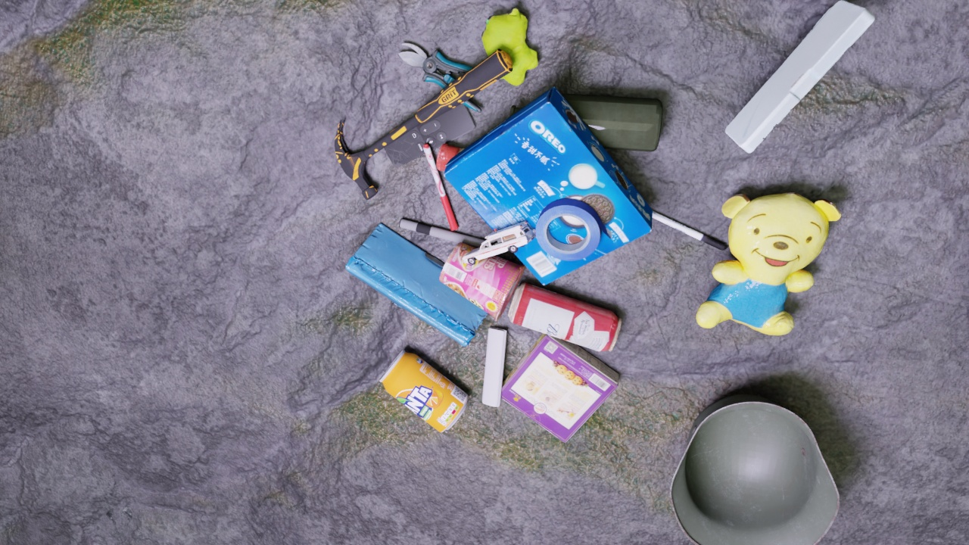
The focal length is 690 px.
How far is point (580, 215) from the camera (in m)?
0.957
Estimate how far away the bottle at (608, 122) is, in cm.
96.9
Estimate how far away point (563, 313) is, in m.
1.050
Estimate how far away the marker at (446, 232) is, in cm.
110.4
